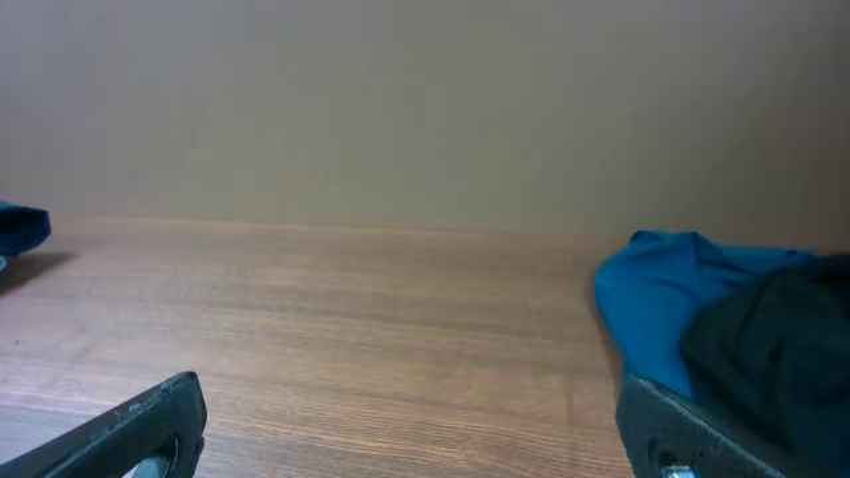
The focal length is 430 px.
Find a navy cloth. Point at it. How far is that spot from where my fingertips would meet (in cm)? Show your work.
Where the fingertips would meet: at (420, 395), depth ~ 9.5 cm
Navy cloth: at (24, 221), depth ~ 54.3 cm
Forward = object depth - fingertip depth = 54.3 - 9.5 = 44.8 cm
Right of the fingertips ~ -50.5 cm
Down from the fingertips ~ -5.6 cm
Straight-line distance = sqrt(forward**2 + right**2 + down**2) = sqrt(44.8**2 + (-50.5)**2 + (-5.6)**2) = 67.7 cm
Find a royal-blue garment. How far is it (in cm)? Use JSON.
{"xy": [674, 271], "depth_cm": 46.5}
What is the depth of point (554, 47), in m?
0.506
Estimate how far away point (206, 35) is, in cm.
56.4
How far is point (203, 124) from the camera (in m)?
0.622
